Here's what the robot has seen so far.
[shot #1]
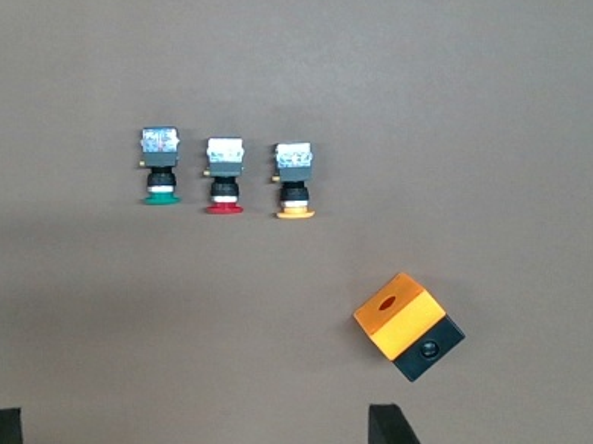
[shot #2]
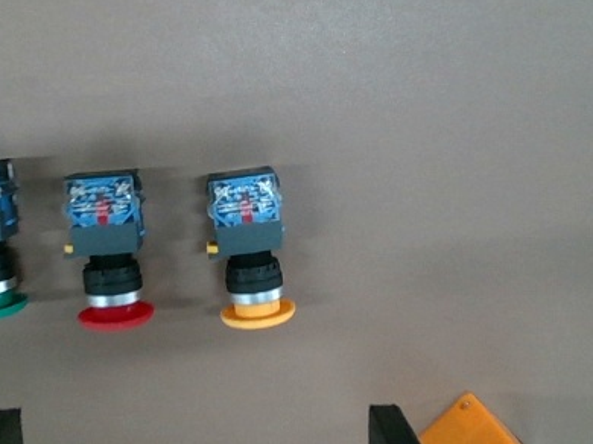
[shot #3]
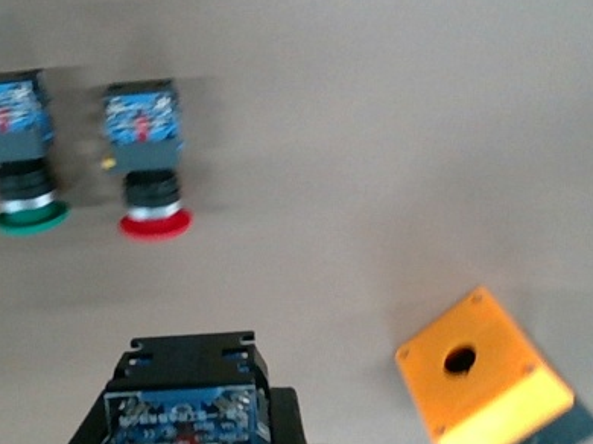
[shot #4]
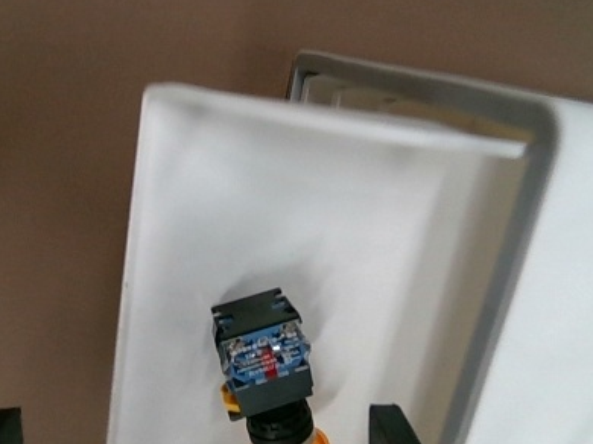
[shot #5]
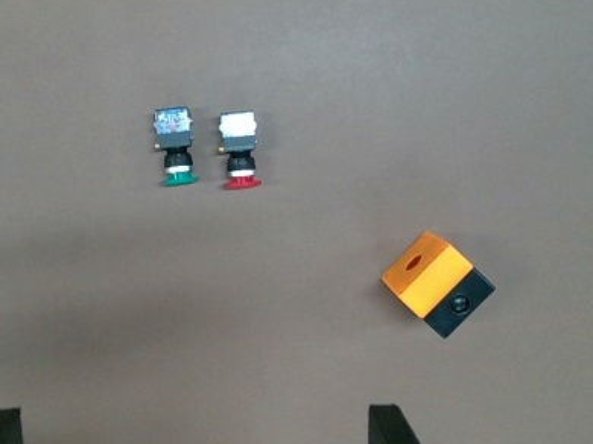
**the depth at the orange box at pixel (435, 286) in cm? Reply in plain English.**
Close to 58.8 cm.

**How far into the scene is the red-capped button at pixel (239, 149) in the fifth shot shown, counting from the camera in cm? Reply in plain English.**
59.7 cm.

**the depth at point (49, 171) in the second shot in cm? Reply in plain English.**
Roughly 29.5 cm from the viewpoint.

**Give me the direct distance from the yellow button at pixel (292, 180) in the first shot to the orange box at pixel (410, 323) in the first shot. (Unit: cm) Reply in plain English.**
Roughly 18.1 cm in a straight line.

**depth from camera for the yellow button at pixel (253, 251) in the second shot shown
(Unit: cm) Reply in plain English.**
Estimated at 29.3 cm.

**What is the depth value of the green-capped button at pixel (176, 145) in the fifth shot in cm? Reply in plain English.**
Its depth is about 59.2 cm.

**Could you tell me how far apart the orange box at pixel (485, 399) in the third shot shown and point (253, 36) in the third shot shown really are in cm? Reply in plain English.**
I'd say 22.7 cm.

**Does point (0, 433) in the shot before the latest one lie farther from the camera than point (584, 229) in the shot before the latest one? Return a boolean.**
false

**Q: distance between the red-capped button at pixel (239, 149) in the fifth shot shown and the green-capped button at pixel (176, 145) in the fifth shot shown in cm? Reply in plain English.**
Around 6.4 cm.

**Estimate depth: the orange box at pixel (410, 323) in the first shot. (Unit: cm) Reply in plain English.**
I'd say 59.0 cm.

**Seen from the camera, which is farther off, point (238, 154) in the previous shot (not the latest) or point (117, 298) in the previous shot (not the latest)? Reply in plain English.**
It would be point (117, 298) in the previous shot (not the latest).

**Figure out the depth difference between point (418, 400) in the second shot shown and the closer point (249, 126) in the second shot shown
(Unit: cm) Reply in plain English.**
It's 5.1 cm deeper.

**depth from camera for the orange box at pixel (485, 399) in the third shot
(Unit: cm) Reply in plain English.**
Somewhere near 32.9 cm.

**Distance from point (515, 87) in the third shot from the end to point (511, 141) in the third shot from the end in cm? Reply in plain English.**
Roughly 3.1 cm.

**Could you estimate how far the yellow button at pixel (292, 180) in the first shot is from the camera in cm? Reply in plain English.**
60.3 cm or so.

